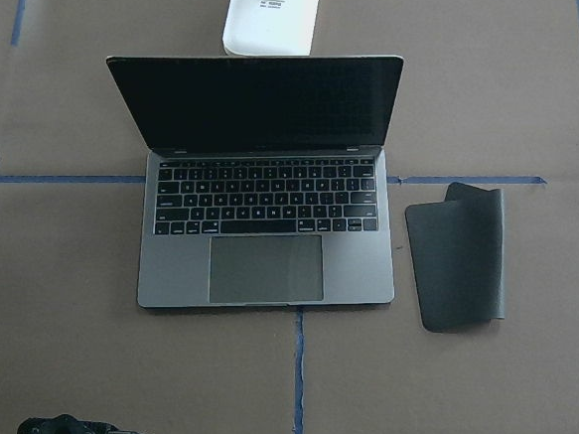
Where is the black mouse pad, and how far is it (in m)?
(458, 239), 0.862 m
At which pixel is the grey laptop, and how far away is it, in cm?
(265, 184), 89.0 cm
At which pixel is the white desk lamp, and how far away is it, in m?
(271, 9), 0.969 m
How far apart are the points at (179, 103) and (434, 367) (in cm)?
47.1
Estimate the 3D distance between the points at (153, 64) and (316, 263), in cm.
35.7
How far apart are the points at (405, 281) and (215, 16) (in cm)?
46.9
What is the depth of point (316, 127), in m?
0.909
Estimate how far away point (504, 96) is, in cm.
94.4
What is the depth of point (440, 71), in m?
0.961
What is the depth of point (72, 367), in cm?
81.1
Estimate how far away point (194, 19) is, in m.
0.984
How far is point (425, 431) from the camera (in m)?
0.787
